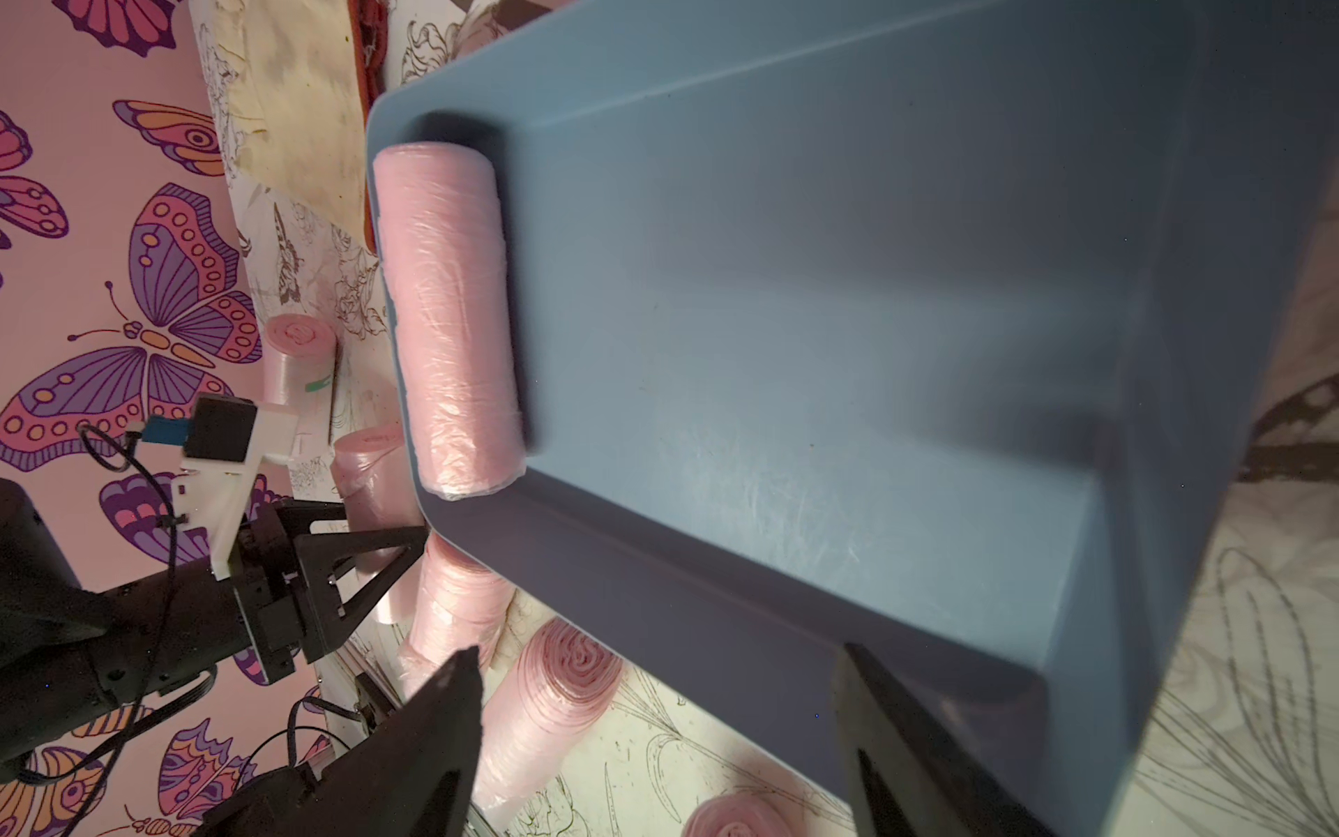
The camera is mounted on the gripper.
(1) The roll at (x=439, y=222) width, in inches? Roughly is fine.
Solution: 2 inches.
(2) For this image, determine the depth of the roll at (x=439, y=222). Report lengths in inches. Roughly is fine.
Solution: 7 inches.
